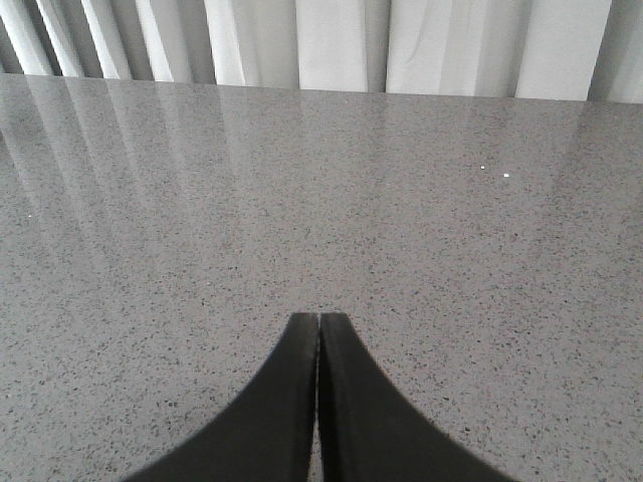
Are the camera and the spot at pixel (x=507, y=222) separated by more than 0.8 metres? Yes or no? no
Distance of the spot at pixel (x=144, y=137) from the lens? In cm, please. Close to 65.2 centimetres.
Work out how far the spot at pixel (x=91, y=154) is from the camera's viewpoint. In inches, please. 24.4 inches or so.
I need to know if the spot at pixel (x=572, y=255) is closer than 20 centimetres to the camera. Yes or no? no
